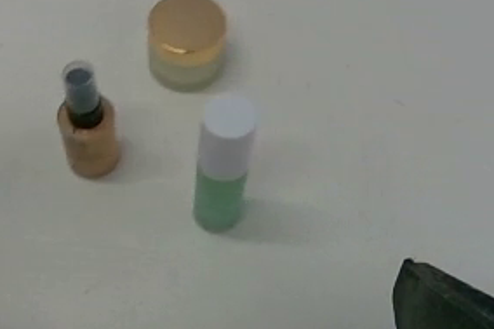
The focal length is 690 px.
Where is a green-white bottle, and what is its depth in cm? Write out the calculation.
Pixel: (228, 129)
Endpoints: (198, 159), (248, 166)
Size in the image = √((248 − 198)² + (166 − 159)²) = 50 px
Physical size ≈ 2.8 cm
Distance from the camera = focal length × physical size ÷ size in the image = 690 × 2.8 ÷ 50 = 38.6 cm
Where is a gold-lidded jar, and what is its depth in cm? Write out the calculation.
Pixel: (185, 21)
Endpoints: (148, 41), (225, 41)
Size in the image = 225 − 148 = 77 px
Physical size ≈ 5.3 cm
Distance from the camera = focal length × physical size ÷ size in the image = 690 × 5.3 ÷ 77 = 47.5 cm
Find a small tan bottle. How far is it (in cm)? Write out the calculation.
Pixel: (84, 117)
Endpoints: (58, 123), (113, 115)
Size in the image = √((113 − 58)² + (123 − 115)²) = 56 px
Physical size ≈ 3.5 cm
Distance from the camera = focal length × physical size ÷ size in the image = 690 × 3.5 ÷ 56 = 43.1 cm
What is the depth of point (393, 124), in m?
0.50
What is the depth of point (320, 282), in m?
0.44
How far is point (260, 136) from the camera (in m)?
0.49
